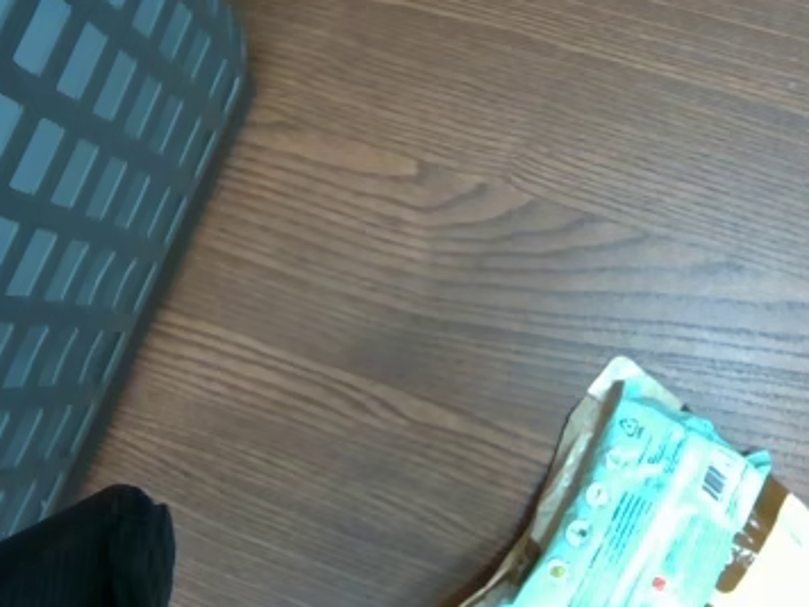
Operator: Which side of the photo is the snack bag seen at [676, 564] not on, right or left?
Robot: left
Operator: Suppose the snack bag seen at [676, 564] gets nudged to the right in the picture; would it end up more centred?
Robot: no
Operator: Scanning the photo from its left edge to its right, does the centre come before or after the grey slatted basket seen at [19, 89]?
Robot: after
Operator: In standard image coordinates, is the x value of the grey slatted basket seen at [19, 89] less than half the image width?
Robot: yes
